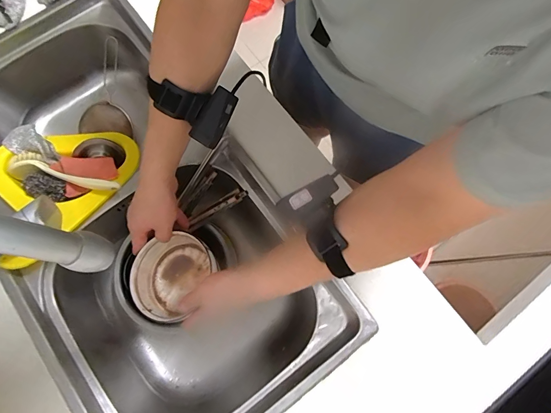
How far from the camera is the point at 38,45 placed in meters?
0.607

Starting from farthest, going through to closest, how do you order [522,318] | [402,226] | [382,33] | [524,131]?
[522,318] → [402,226] → [382,33] → [524,131]

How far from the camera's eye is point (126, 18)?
604 mm

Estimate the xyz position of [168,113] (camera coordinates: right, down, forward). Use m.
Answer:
(-0.125, -0.108, 0.402)

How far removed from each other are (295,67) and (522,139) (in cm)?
48.1

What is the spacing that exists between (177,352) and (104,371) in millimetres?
129

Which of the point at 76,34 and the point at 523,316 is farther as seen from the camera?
the point at 76,34

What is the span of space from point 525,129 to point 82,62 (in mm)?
757

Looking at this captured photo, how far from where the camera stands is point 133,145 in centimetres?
58.9

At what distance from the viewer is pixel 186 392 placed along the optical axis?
645mm

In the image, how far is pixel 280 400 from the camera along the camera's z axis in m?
0.500

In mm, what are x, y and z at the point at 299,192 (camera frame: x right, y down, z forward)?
(25, -16, 397)

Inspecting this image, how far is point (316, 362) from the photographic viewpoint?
0.520 m

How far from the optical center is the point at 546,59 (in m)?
0.192

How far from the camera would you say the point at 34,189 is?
53.0cm

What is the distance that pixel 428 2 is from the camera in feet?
0.751

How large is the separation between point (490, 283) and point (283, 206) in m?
0.694

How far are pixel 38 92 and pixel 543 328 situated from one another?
94.8 centimetres

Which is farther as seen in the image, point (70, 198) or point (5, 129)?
point (5, 129)

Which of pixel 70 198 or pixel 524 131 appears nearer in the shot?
pixel 524 131

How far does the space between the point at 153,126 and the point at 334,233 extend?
0.804 ft

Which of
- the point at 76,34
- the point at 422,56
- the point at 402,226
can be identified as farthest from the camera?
the point at 76,34

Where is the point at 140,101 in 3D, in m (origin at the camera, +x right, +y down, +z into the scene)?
(-0.294, -0.228, 0.744)
